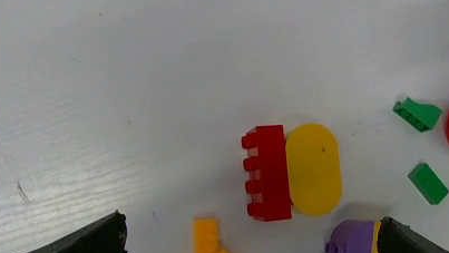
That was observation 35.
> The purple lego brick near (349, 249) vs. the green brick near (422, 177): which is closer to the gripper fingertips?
The purple lego brick.
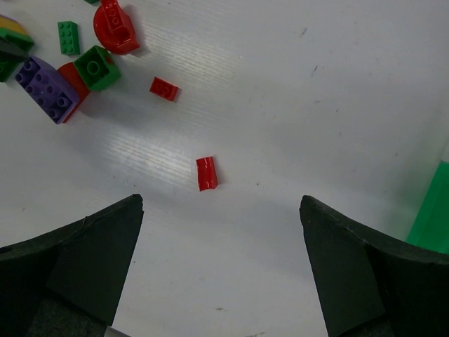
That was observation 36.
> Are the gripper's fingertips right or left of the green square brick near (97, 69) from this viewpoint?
Right.
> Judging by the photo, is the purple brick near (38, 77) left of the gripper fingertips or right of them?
Left.
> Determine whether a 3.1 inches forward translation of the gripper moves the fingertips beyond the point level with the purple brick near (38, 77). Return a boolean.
False
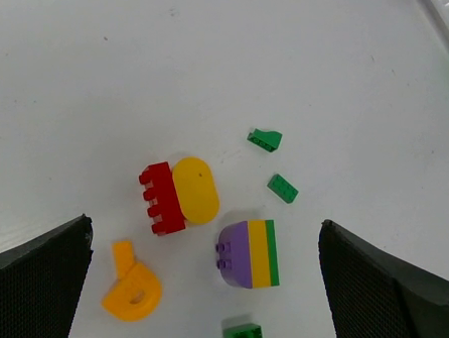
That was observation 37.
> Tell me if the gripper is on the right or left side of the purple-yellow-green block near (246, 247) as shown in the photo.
Left.
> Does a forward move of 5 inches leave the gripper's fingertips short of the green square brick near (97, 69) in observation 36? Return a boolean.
True
